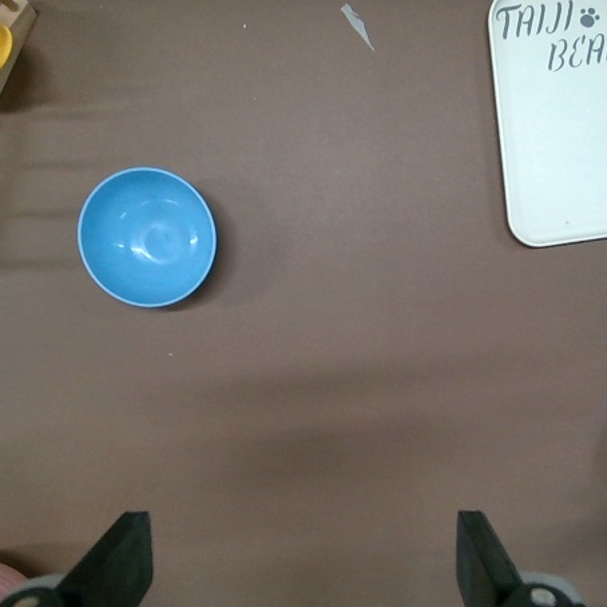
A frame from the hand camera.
### Can I get the width of the blue bowl at (145, 223)? Answer in m.
0.136 m

